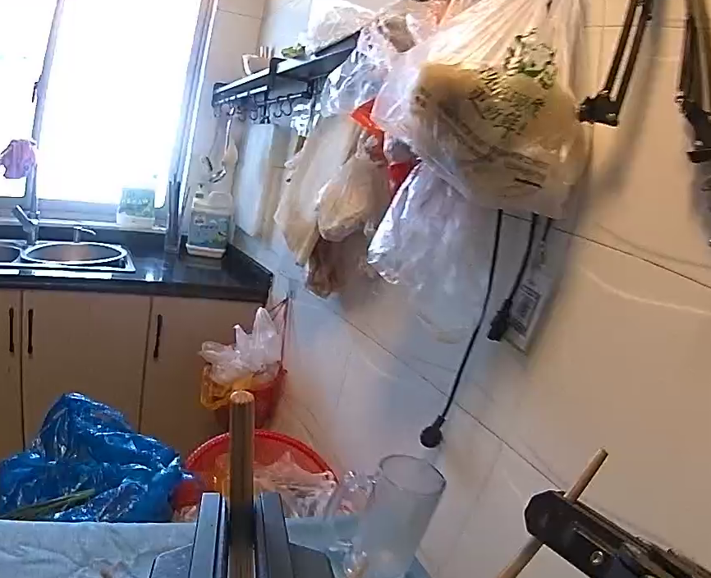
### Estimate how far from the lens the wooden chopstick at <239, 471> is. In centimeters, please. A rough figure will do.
10

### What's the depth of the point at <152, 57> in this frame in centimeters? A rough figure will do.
170

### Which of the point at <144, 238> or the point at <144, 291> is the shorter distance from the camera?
point at <144, 291>

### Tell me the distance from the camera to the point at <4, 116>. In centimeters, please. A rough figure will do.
147

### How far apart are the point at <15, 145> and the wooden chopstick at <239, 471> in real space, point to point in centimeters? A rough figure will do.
164

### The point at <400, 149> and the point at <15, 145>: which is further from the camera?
point at <15, 145>

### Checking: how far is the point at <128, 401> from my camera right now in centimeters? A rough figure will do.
134

